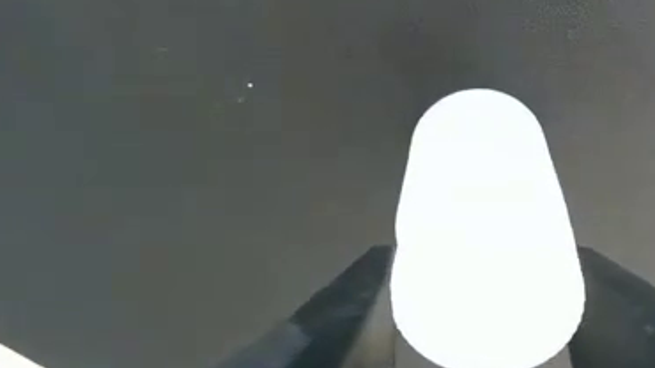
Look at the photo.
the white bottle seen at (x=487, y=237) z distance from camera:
0.080 m
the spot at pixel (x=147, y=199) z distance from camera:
0.204 m
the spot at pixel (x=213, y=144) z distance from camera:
0.186 m
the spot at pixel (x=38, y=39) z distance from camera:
0.183 m
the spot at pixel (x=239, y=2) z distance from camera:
0.160 m
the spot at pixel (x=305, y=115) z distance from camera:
0.173 m
